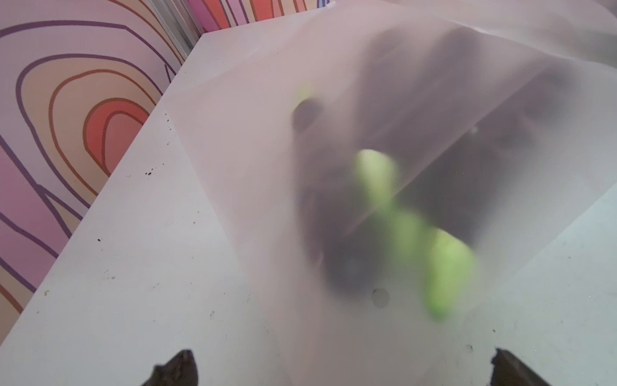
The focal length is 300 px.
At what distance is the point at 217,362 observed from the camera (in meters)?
0.166

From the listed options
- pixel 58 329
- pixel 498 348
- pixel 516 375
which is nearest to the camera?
pixel 516 375

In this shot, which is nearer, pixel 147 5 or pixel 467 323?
pixel 467 323

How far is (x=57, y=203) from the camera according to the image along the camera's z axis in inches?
12.02

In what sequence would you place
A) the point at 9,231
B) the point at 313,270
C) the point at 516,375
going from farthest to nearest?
the point at 9,231, the point at 313,270, the point at 516,375

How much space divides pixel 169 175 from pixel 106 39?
196mm

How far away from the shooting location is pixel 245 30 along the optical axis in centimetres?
41.4

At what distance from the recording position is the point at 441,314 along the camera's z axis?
13.9 cm

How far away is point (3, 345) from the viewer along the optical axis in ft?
0.756

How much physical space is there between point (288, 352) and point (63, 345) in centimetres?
15.8

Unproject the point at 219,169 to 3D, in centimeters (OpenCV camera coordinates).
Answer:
(-7.2, -1.8, 26.0)

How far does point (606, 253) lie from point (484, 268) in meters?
0.056

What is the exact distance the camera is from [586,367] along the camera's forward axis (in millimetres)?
109

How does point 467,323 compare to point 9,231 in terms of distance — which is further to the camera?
point 9,231

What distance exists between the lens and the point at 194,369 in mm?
101

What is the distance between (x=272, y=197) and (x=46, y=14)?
288 mm

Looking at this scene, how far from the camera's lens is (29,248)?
28.2cm

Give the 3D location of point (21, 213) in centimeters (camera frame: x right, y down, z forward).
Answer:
(-24.1, 1.7, 28.2)

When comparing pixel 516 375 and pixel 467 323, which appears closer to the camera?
pixel 516 375

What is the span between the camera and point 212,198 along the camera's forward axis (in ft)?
0.796

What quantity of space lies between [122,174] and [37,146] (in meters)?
0.069

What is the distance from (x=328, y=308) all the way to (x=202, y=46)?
395mm

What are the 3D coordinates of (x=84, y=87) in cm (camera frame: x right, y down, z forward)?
(-22.9, -10.2, 33.8)
